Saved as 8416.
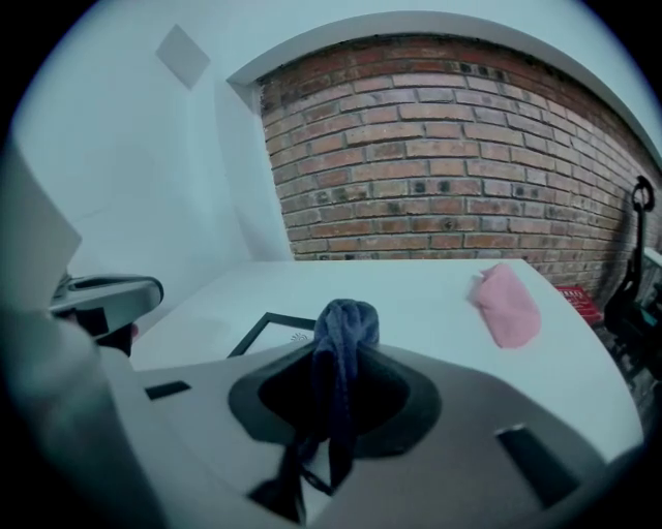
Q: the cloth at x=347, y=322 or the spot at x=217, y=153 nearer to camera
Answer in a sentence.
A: The cloth at x=347, y=322 is nearer.
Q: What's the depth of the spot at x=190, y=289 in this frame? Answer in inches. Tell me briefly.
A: Around 14.0 inches.
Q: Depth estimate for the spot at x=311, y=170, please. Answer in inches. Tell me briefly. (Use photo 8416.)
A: Close to 19.4 inches.
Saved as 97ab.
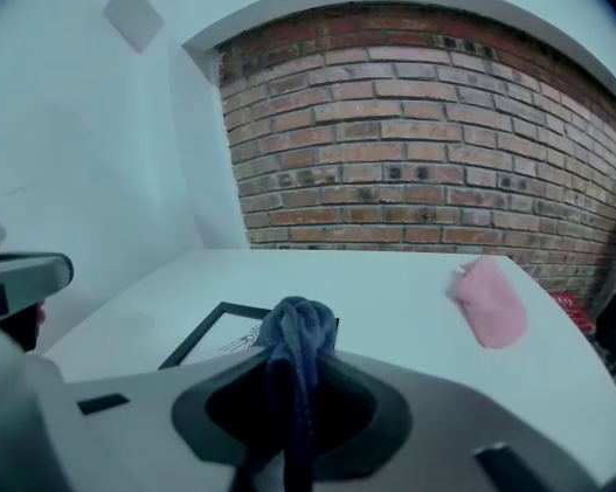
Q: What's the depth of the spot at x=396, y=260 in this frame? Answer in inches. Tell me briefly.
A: Maybe 11.7 inches.
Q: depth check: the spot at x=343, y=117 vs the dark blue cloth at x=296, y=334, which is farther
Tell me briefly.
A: The spot at x=343, y=117, I'd say.
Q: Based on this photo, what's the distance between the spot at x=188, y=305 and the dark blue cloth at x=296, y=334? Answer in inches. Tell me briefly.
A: Roughly 8.5 inches.
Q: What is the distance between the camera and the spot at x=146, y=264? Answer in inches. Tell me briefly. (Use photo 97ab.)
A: Looks like 14.5 inches.
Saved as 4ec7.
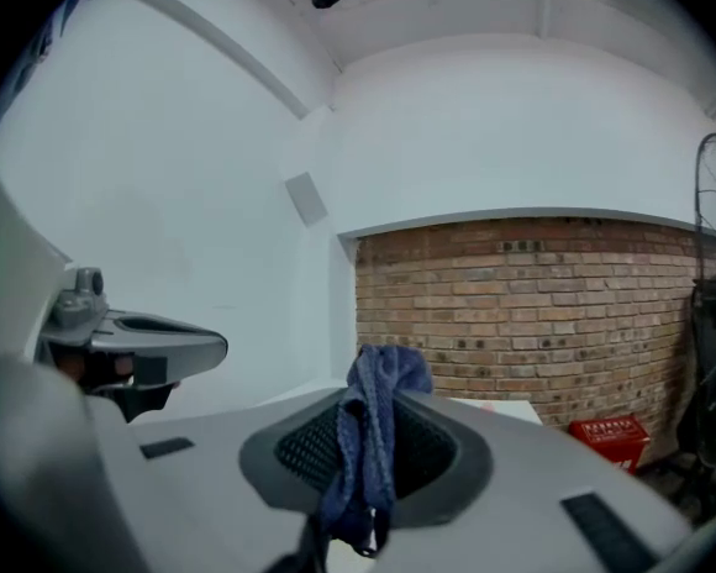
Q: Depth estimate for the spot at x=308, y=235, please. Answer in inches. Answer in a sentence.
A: I'd estimate 35.5 inches.
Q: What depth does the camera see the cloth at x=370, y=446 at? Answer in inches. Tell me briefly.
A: Roughly 2.8 inches from the viewpoint.
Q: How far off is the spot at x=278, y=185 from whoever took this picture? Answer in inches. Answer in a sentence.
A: It's about 30.4 inches away.
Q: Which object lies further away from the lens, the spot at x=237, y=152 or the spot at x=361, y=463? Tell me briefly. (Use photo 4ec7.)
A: The spot at x=237, y=152.
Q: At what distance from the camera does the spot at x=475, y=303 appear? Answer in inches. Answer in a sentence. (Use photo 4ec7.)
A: It's roughly 27.7 inches from the lens.
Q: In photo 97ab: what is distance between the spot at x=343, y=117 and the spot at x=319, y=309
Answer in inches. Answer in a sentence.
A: That's roughly 20.7 inches.
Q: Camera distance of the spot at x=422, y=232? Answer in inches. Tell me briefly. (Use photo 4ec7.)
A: Roughly 33.3 inches.
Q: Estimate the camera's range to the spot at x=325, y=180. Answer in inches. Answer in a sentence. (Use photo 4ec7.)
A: It's about 32.5 inches away.
